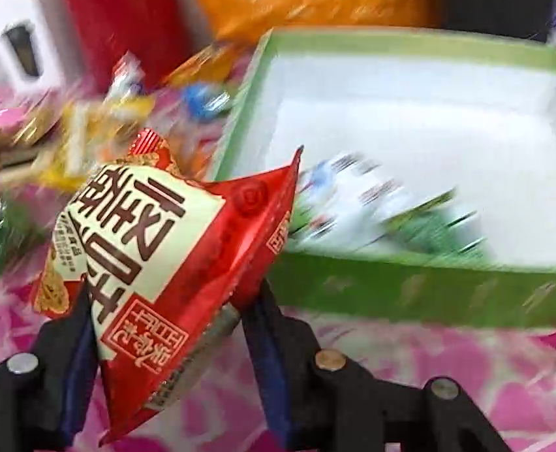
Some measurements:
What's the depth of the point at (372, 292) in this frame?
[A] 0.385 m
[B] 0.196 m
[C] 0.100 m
[B]

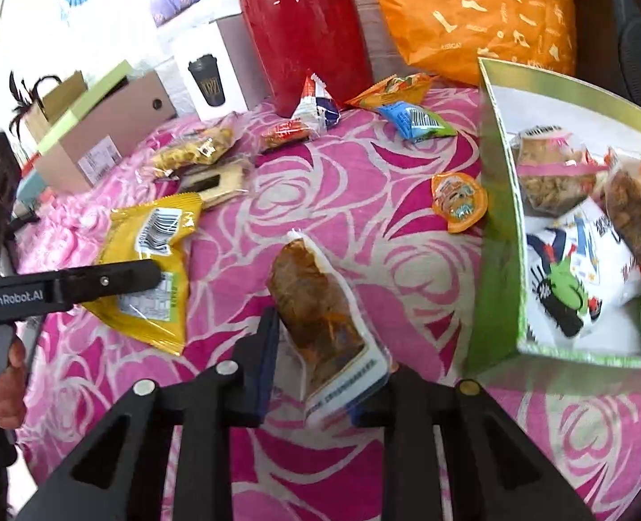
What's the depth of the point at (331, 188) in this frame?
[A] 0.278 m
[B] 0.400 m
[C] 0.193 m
[C]

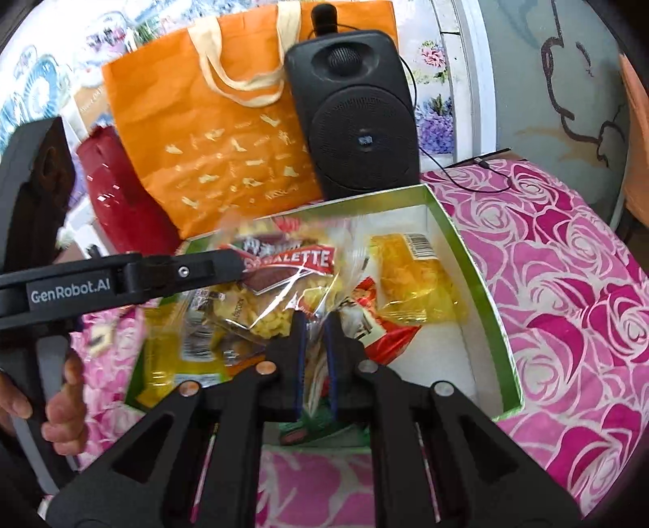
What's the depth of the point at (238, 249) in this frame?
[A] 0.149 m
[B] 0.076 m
[A]

